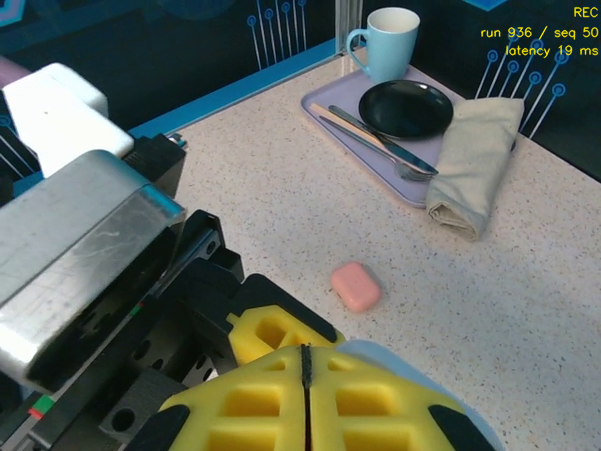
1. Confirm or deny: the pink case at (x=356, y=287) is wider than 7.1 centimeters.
No
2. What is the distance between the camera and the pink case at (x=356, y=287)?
42.4 centimeters
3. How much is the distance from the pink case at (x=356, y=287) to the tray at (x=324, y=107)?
34.4 centimeters
